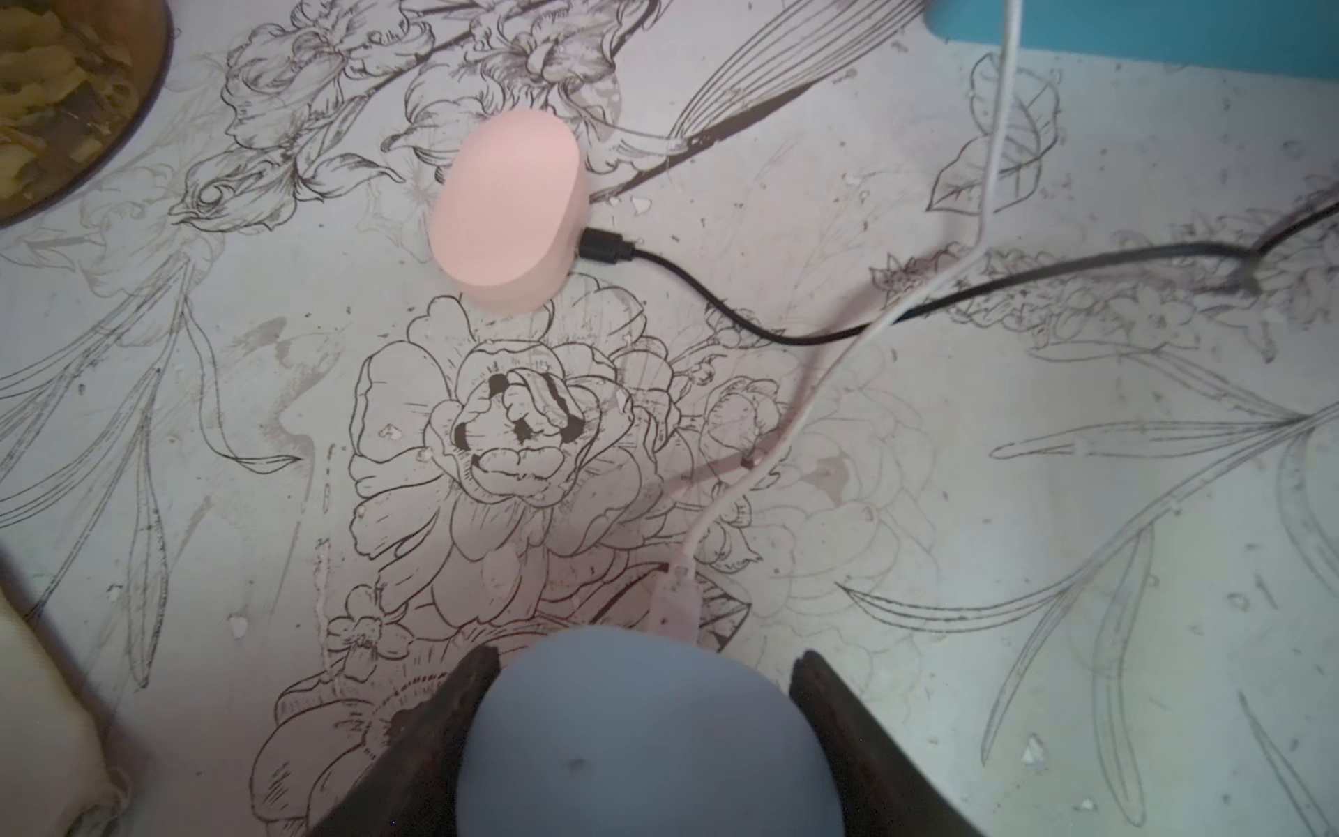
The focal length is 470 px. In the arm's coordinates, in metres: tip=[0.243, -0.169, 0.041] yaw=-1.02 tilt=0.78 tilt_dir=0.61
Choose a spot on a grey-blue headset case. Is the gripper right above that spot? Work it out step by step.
Grey-blue headset case: pixel (646, 747)
Where the gripper would land: (648, 676)
Error right in the picture ~ 0.001 m
Error up in the picture ~ -0.004 m
Picture right, in the arm's axes = (cos(yaw), sin(yaw)) = (cos(-1.02), sin(-1.02)) = (0.523, -0.852)
Picture up, in the arm's axes = (-sin(yaw), cos(yaw)) = (0.852, 0.523)
Move = error right * picture right + error up * picture up = 0.001 * (0.523, -0.852) + (-0.004) * (0.852, 0.523) = (-0.003, -0.003) m
Target = tip + move = (0.243, -0.169) + (-0.003, -0.003) = (0.240, -0.172) m
Distance to move = sqrt((-0.003)**2 + (-0.003)**2) = 0.004 m
Lined up (within 0.02 m)? 0.004 < 0.02, so yes
